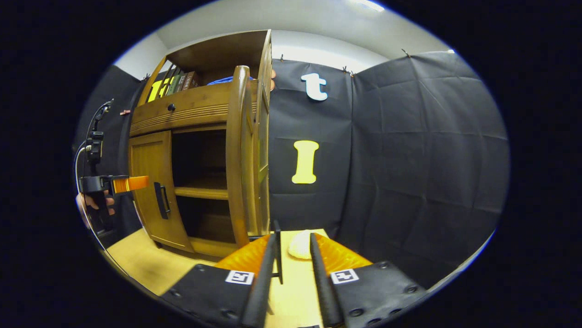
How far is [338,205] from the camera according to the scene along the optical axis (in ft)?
3.59

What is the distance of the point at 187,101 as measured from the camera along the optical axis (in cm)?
34.1

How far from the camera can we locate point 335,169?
105.7cm

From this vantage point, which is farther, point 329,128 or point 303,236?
point 329,128

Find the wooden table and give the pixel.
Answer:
(147, 263)

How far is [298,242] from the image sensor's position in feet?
1.90

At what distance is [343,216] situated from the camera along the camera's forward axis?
1.09 m

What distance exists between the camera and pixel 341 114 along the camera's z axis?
103.4 centimetres

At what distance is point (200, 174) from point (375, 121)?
1.14m

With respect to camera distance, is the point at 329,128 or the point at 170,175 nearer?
the point at 170,175

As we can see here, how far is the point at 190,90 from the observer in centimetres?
34.2

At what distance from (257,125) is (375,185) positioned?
822 millimetres

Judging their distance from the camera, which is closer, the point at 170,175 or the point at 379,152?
the point at 170,175

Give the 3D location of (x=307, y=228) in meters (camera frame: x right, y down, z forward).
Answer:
(0.132, 0.574, 1.066)

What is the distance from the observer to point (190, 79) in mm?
537

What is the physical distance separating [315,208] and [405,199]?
650 mm

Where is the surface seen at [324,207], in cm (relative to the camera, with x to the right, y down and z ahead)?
(25.6, 37.7, 107.3)

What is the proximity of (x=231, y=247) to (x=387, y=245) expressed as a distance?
0.88m
